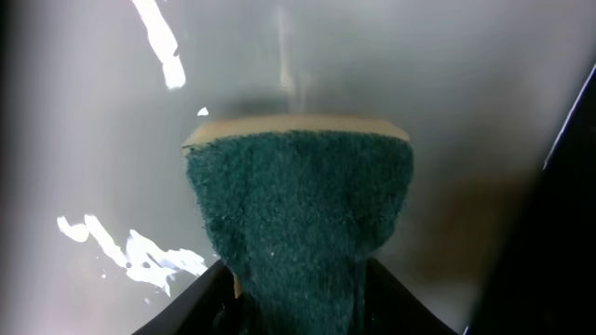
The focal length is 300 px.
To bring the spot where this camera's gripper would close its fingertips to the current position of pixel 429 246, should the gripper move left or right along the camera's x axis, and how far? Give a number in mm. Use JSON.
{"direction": "right", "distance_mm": 46}

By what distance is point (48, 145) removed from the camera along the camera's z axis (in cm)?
9.7

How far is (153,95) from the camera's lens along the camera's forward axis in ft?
0.307

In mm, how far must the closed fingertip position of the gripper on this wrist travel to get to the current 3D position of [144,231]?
54

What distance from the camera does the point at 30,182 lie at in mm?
99

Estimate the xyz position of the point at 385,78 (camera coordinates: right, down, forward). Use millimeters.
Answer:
(26, -28, 92)

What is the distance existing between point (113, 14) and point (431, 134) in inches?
4.07

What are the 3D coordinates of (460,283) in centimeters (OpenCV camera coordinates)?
(5.8, 4.1, 10.7)

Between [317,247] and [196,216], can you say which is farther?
[196,216]

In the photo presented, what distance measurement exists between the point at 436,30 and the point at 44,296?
6.34 inches

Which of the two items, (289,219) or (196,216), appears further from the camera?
(196,216)

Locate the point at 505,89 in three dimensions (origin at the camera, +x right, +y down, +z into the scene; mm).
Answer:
(64, -24, 93)

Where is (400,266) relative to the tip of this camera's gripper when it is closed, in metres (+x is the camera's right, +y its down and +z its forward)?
(0.037, 0.001, 0.011)

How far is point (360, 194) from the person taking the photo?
0.072 m

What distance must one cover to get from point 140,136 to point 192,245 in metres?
0.040

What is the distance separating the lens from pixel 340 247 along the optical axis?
0.248 feet

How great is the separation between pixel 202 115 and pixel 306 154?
0.142 ft

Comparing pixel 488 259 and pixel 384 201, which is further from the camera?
pixel 488 259

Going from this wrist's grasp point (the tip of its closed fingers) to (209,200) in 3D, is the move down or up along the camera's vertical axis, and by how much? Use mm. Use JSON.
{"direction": "up", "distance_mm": 26}

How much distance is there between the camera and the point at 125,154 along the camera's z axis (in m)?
0.098

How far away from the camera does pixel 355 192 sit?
0.072 metres

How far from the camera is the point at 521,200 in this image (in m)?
0.100

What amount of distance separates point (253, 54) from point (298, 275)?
0.065m

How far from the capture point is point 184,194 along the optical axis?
3.96 inches

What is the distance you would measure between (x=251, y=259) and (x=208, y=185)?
0.071 ft
